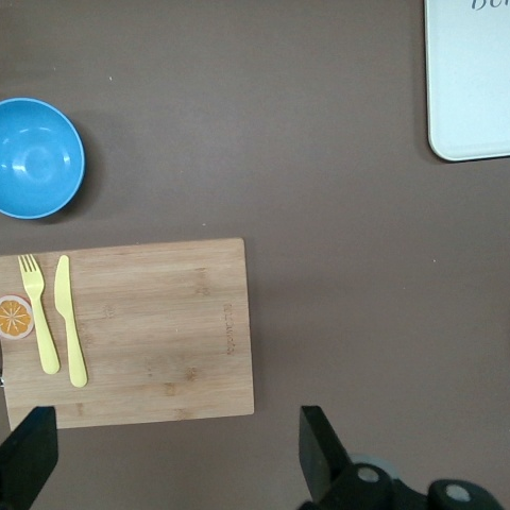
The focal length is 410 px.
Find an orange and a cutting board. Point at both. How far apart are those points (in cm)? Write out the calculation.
Orange: pixel (12, 319), depth ≈ 52.7 cm
Cutting board: pixel (163, 308), depth ≈ 53.0 cm
Gap in the image plane ≈ 19.4 cm
Depth gap = 53.0 - 52.7 = 0.3 cm
Distance = √(gap in the image plane² + depth gap²) = √(19.4² + 0.3²) = 19.4 cm
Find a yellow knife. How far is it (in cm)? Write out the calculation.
Position in the image: (64, 291)
Opposite edges: (58, 260), (79, 386)
Size in pixels = √((79 - 58)² + (386 - 260)²) = 128 px
Real size ≈ 16.8 cm
Depth = focal length × real size / size in pixels = 410 × 16.8 / 128 = 53.8 cm
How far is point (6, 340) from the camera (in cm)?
53.3
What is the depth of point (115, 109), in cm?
51.1
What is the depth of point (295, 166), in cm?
52.2
